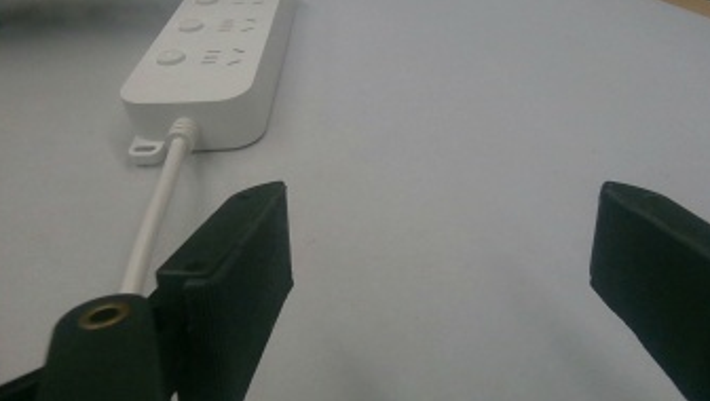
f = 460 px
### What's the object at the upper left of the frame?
A power strip

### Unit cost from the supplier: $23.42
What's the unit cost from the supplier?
$23.42

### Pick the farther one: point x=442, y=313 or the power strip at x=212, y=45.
The power strip at x=212, y=45.

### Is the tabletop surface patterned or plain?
Plain, no pattern

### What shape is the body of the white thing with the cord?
It's a long rectangular block with rounded corners.

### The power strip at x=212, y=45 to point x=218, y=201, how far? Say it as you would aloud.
Four inches.

